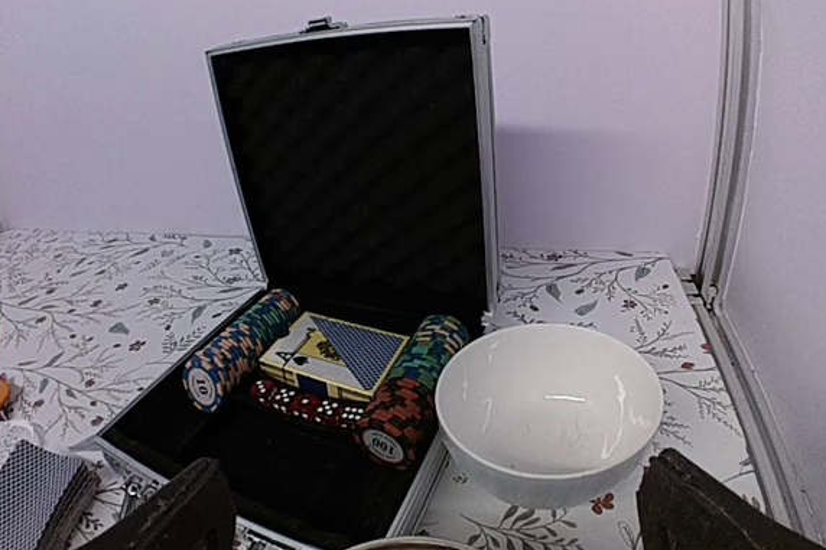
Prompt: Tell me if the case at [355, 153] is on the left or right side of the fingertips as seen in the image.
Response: left

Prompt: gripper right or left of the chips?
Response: right

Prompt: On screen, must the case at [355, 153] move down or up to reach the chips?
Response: down

